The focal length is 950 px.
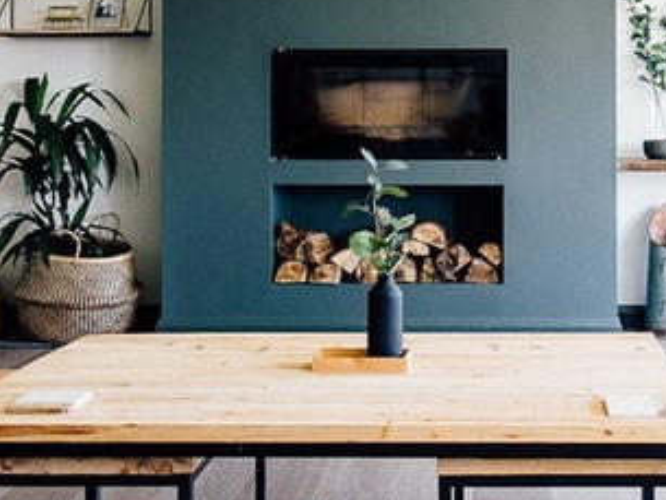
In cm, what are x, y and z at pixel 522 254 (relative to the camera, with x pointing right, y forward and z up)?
(80, 393, -2)

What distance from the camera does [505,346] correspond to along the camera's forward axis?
2.02 meters

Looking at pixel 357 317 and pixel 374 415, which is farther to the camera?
pixel 357 317

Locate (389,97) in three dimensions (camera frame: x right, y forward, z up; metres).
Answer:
(0.25, 4.04, 0.66)

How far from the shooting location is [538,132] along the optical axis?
387 cm

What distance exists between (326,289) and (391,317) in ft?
7.32

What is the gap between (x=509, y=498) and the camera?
7.47 ft

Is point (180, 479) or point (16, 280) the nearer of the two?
point (180, 479)

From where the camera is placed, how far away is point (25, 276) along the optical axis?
14.1ft

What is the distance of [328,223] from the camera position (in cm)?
437

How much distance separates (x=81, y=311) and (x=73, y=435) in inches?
105

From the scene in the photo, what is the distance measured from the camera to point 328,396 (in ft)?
5.47

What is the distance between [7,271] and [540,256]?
2407mm

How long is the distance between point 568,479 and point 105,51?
3466 millimetres

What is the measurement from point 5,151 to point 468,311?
2.07 m

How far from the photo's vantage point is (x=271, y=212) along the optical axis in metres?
4.09

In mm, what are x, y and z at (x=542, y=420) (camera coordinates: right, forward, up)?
(331, 1481, -265)

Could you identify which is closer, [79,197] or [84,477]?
[84,477]

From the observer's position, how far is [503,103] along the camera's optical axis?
12.9ft

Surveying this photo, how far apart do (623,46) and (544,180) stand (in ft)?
2.51

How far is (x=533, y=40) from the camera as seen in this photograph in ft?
12.6
